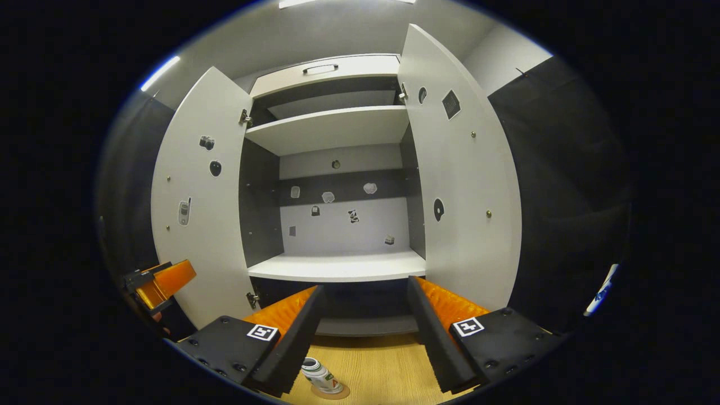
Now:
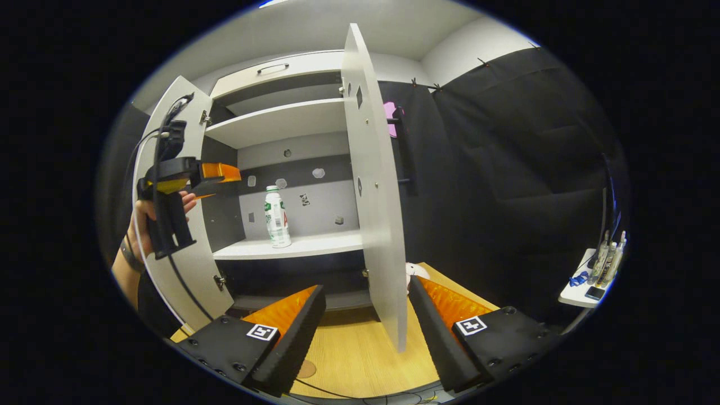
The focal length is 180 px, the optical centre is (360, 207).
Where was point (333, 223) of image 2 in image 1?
[383, 243]
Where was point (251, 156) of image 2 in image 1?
[295, 165]
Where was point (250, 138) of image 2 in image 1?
[294, 145]
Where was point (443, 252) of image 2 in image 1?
hidden
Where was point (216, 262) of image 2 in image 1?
[251, 279]
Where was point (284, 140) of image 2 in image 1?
[333, 150]
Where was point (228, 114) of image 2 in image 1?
[269, 117]
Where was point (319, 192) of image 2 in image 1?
[370, 209]
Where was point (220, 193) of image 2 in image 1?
[260, 202]
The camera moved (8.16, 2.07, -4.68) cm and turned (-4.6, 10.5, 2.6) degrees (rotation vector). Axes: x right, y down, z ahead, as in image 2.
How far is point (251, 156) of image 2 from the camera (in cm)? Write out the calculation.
Same point in image 1: (295, 165)
Lens distortion: too large to triangulate
Estimated depth: about 66.1 cm
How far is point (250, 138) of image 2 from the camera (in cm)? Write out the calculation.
Same point in image 1: (294, 145)
Lens distortion: too large to triangulate
Estimated depth: about 54.9 cm
